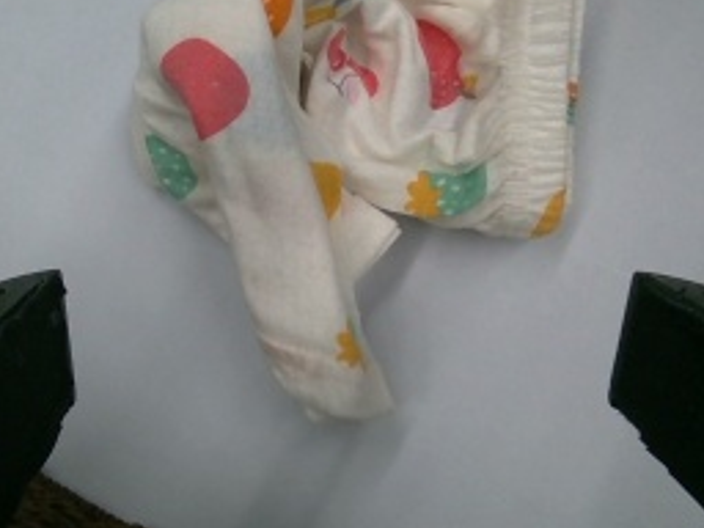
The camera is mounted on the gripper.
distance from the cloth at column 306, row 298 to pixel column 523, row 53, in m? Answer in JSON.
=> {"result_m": 0.098}
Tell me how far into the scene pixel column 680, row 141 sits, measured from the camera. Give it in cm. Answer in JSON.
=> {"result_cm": 21.5}
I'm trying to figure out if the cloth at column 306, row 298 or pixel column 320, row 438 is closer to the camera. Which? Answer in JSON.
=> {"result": "cloth at column 306, row 298"}
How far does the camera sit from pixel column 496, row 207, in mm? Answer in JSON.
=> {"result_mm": 184}
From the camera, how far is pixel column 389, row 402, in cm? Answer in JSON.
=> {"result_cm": 17.7}
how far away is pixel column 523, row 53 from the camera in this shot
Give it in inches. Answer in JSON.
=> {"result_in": 7.2}
